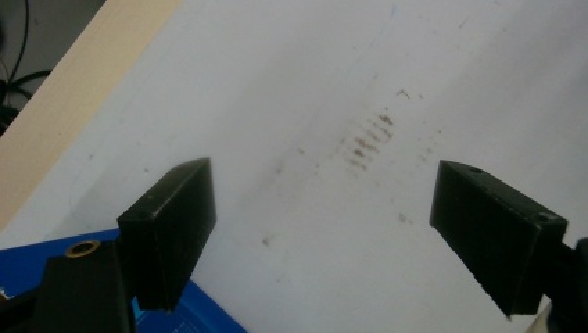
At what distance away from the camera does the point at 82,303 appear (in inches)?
2.02

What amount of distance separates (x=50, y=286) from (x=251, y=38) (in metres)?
0.323

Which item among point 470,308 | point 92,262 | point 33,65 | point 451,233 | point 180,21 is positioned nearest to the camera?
point 92,262

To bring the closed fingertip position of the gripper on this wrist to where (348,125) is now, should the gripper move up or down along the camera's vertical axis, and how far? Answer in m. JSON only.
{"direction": "up", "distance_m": 0.051}

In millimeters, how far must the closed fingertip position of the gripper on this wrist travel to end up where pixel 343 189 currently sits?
207

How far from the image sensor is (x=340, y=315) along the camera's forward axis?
30.9cm

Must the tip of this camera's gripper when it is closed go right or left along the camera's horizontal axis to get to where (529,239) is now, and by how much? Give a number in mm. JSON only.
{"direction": "right", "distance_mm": 42}

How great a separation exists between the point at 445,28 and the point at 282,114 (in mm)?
196

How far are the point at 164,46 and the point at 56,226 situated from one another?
240mm

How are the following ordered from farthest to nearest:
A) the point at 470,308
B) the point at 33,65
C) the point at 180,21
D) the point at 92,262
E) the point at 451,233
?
the point at 33,65 → the point at 180,21 → the point at 470,308 → the point at 451,233 → the point at 92,262

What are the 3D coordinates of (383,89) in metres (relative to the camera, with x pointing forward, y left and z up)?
(0.318, -0.094, 0.082)

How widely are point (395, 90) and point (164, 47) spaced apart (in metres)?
0.262

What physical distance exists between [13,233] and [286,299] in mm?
324

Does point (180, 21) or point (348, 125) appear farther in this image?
point (180, 21)

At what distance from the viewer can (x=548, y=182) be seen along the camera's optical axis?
29.8 cm

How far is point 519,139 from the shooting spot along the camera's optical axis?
30.3cm

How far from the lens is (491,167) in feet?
0.996

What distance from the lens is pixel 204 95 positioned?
33.4 centimetres

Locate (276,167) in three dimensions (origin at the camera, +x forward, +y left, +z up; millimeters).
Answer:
(323, 19, 0)

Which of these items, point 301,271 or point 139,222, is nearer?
point 139,222

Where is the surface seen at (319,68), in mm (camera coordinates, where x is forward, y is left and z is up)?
(325, -27, 106)

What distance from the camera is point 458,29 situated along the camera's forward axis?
0.315 meters

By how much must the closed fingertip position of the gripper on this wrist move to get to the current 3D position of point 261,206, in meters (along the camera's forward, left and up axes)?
(0.208, 0.045, -0.034)

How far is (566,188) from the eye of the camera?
0.296 metres

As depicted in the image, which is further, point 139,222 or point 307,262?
point 307,262

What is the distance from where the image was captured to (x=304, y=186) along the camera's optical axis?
12.56 inches

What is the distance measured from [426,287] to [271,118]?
0.237m
